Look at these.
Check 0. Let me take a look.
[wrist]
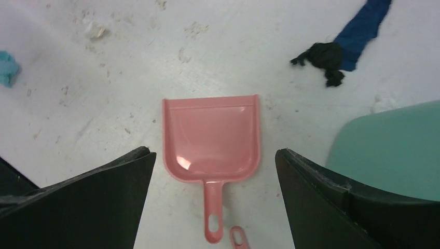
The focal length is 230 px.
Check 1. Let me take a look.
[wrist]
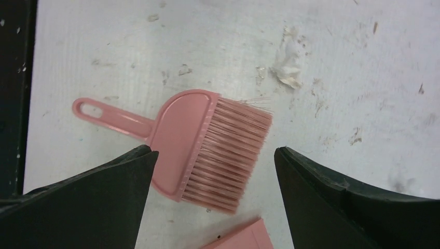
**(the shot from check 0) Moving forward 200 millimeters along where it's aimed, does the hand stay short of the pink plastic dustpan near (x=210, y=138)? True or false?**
false

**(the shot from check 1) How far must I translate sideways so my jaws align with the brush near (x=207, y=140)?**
I'd say 8 millimeters left.

